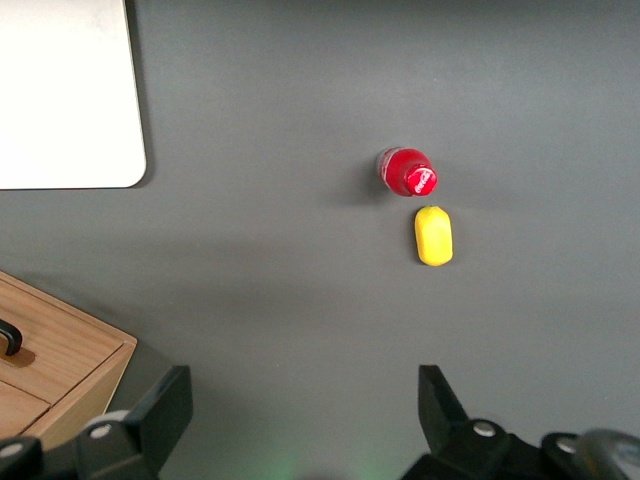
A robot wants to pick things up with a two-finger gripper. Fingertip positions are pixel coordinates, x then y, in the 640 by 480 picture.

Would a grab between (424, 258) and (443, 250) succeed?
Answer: No

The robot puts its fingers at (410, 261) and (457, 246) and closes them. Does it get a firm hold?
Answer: Yes

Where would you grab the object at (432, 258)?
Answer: [[407, 237], [453, 231]]

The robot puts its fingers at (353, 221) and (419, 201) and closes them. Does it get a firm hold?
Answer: No

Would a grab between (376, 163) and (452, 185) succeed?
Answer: Yes

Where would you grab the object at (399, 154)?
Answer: [[396, 203], [422, 147]]

